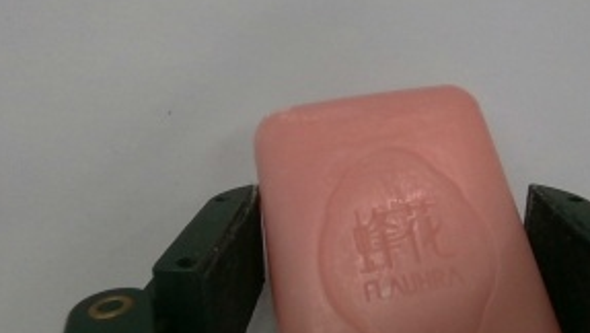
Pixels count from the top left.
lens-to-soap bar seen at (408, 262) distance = 0.079 m
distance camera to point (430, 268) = 0.078 m
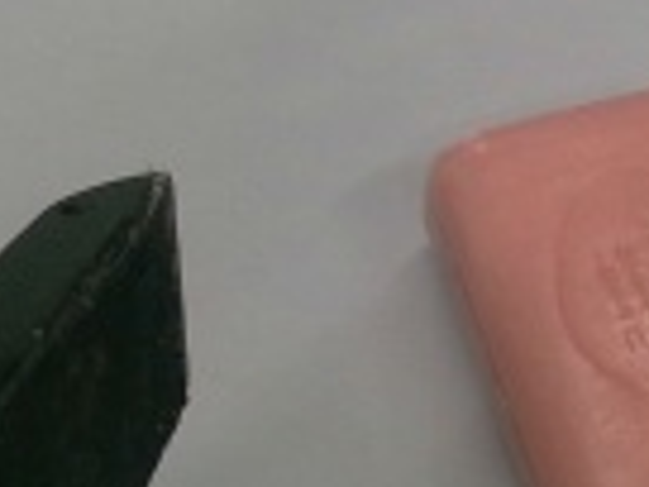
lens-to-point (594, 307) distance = 0.149 m
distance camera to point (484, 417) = 0.171 m
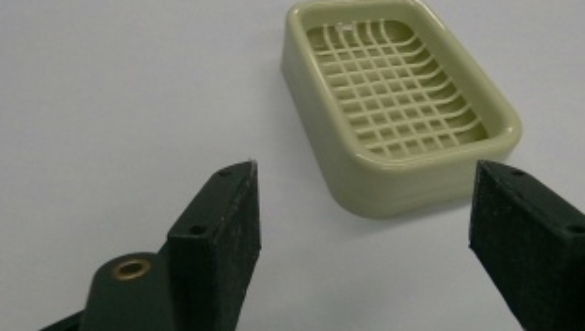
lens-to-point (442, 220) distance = 0.175 m
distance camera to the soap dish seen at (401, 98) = 0.203 m
